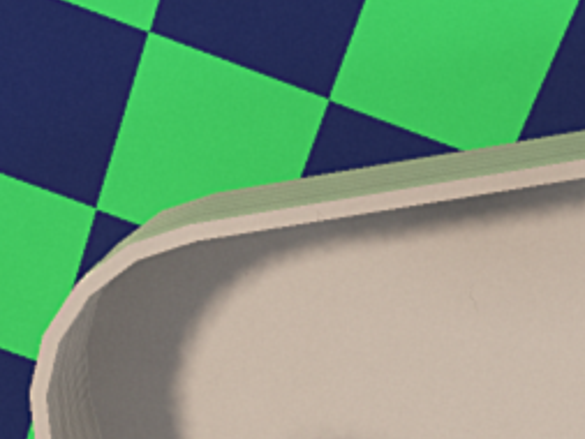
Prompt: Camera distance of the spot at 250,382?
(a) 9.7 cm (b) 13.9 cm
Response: b

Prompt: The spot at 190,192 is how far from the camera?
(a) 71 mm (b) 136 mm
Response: b

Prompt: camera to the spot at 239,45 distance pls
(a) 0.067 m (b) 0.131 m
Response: b

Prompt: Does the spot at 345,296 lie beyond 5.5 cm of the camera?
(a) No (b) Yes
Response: b

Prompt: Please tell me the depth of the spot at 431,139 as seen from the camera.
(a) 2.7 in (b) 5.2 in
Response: b

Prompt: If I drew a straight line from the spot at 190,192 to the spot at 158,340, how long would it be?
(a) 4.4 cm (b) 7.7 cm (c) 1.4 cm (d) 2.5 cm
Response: d

